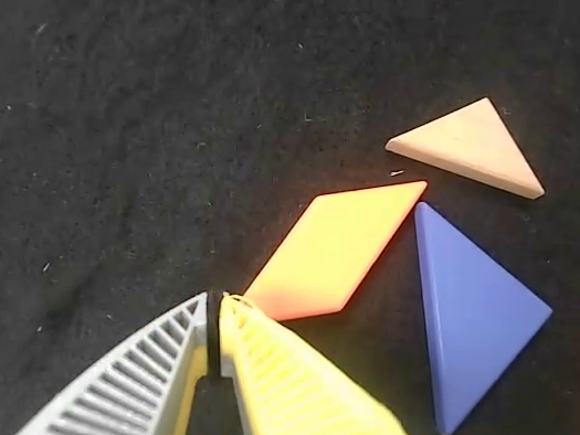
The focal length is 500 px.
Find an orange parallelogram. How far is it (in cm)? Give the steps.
Location: (333, 251)
Opposite edges: (302, 216), (370, 266)
Size in the image = sqrt((370 - 302)**2 + (266 - 216)**2) = 84 px
True size ~ 2.4 cm
Depth = focal length * true size / size in the image = 500 * 2.4 / 84 = 14.3 cm
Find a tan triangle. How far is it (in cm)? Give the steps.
Location: (472, 149)
Opposite edges: (462, 175), (488, 99)
Size in the image = sqrt((488 - 462)**2 + (175 - 99)**2) = 80 px
True size ~ 2.5 cm
Depth = focal length * true size / size in the image = 500 * 2.5 / 80 = 15.6 cm
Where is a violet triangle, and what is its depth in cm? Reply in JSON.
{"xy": [466, 310], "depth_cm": 14.2}
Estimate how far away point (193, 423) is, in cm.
14.7
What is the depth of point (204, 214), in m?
0.161
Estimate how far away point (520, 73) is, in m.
0.167
